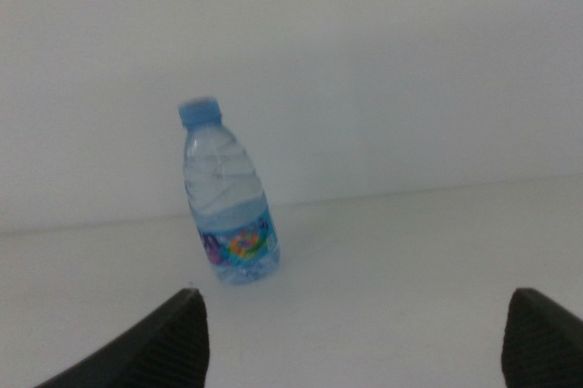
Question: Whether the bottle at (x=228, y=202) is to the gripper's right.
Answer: no

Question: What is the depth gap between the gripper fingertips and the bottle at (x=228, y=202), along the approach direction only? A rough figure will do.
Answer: About 11 inches, forward only.

